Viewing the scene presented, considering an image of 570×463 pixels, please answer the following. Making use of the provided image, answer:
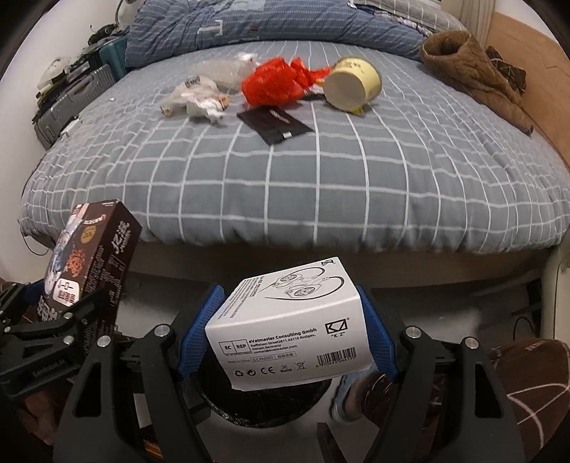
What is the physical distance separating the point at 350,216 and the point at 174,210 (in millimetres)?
184

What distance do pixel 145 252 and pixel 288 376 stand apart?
353 millimetres

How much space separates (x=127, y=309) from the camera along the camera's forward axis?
0.617m

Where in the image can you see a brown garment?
[474,75]

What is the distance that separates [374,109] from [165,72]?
0.725 metres

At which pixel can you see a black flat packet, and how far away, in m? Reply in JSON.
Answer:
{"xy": [274, 123], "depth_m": 0.248}

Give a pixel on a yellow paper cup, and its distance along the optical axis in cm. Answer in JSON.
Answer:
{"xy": [353, 86], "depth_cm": 23.9}

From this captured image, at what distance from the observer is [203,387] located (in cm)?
31.9

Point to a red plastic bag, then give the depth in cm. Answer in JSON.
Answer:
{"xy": [278, 84], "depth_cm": 24.3}

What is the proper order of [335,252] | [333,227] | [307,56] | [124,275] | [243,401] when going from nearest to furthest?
1. [124,275]
2. [333,227]
3. [335,252]
4. [243,401]
5. [307,56]

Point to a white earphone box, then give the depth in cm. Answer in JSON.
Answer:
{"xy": [292, 321], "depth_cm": 8.0}

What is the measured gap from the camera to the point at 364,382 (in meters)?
0.397

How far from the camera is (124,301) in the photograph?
2.076ft

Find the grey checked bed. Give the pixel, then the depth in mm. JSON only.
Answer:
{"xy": [321, 178], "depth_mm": 207}

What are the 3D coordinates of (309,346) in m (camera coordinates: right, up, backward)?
(0.008, -0.046, -0.080)

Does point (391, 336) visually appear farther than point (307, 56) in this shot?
No

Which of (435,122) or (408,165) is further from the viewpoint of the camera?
(435,122)

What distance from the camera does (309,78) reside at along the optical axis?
267 mm

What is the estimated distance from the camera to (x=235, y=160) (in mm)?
219

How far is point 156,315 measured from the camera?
24.05 inches

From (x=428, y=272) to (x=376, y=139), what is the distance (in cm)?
25.9

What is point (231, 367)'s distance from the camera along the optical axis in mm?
82

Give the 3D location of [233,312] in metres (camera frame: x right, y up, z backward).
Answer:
(-0.025, -0.035, -0.091)
